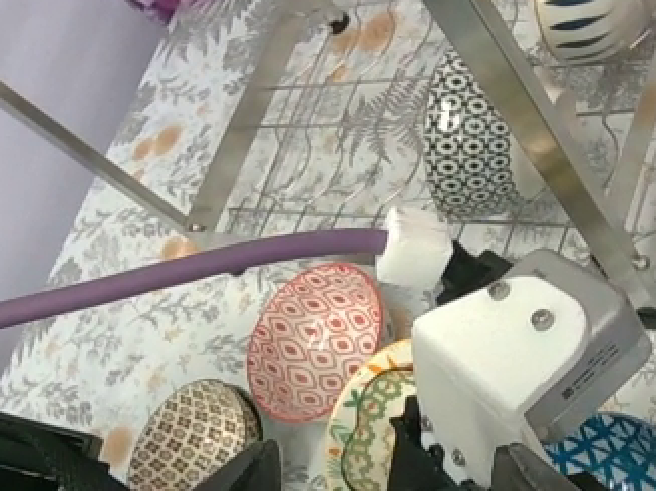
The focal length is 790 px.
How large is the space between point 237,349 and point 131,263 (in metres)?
0.220

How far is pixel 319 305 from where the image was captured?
0.565 meters

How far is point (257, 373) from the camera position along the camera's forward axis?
555mm

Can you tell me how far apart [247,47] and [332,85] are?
0.174 m

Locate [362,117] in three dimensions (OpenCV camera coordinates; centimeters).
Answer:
(3.1, -11.1, 71.1)

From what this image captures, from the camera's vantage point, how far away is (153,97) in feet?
3.189

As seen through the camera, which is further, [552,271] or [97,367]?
[97,367]

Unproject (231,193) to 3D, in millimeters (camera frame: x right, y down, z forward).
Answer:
(-91, -48, 777)

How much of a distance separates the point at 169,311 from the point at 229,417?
24.2 cm

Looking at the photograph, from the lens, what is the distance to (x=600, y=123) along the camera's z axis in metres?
0.549

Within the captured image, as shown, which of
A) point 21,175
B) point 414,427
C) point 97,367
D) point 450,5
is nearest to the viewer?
point 414,427

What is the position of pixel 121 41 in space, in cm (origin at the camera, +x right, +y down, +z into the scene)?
(-25.8, -25.4, 104.9)

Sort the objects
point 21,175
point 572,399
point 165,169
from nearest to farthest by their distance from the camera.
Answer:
point 572,399 < point 165,169 < point 21,175

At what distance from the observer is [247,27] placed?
91.4 cm

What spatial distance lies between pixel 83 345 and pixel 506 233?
0.473 meters

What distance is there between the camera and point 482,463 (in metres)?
0.216

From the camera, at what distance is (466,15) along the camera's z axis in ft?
0.939

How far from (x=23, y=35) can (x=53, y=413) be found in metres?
0.445

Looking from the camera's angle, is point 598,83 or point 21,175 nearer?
point 598,83

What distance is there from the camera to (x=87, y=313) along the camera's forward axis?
0.840m

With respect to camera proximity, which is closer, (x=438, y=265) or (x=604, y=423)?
(x=438, y=265)

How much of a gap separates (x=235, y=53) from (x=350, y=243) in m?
0.715

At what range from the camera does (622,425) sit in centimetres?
35.1
